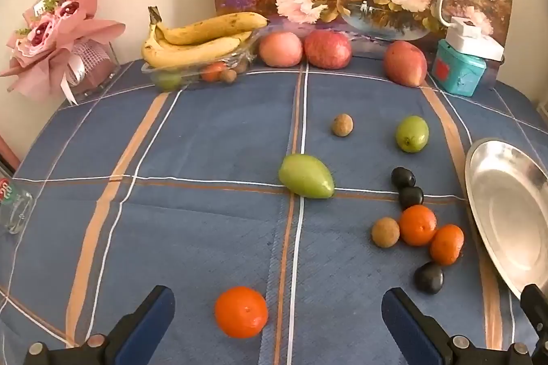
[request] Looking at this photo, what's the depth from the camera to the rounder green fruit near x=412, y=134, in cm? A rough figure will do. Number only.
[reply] 23
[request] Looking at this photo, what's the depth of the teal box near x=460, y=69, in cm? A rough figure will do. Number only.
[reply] 27
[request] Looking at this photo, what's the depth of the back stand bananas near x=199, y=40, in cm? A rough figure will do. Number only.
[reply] 31
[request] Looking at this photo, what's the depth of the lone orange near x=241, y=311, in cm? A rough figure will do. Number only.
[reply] 16
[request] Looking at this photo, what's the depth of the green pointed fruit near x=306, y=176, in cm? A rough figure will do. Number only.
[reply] 21
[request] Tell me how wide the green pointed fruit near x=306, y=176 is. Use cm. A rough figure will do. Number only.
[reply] 5
